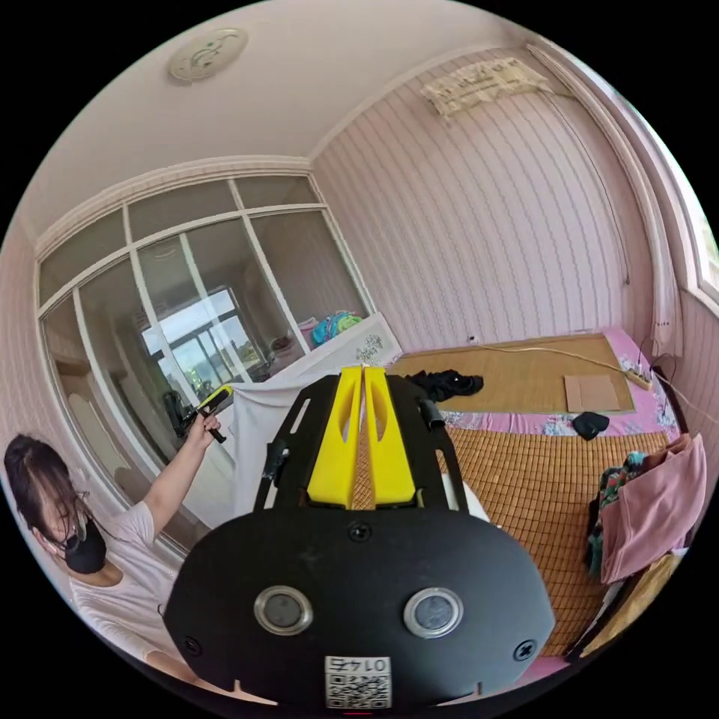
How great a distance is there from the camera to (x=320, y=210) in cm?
200.1

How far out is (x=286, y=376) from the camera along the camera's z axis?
1.562 metres

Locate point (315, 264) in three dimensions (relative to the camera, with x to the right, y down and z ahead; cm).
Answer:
(-48.7, -107.6, 206.4)

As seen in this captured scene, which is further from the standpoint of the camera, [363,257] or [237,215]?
[363,257]

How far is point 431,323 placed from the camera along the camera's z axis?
2.031 meters

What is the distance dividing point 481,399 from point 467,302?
38.94 inches

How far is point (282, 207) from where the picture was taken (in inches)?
66.30

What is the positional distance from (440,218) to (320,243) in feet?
4.191

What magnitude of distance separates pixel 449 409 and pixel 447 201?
5.337 ft

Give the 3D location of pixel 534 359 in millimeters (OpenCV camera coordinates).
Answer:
(1198, -35, 1160)

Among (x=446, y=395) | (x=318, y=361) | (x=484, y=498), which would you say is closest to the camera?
(x=484, y=498)

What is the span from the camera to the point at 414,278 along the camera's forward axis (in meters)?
1.903

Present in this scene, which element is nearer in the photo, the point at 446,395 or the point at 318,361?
the point at 446,395

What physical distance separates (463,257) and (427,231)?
393 millimetres

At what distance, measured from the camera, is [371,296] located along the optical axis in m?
2.331

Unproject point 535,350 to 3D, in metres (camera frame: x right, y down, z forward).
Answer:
(1.291, -0.110, 1.238)

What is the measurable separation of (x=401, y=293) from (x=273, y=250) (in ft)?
4.422

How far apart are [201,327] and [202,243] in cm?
71.2

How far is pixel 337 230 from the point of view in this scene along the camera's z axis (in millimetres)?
2075

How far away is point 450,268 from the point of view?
1.636m

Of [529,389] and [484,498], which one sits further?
[529,389]

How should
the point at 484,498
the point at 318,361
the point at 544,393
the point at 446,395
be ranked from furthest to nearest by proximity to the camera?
the point at 318,361 > the point at 446,395 > the point at 544,393 > the point at 484,498

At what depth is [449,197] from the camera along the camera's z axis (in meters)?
1.300
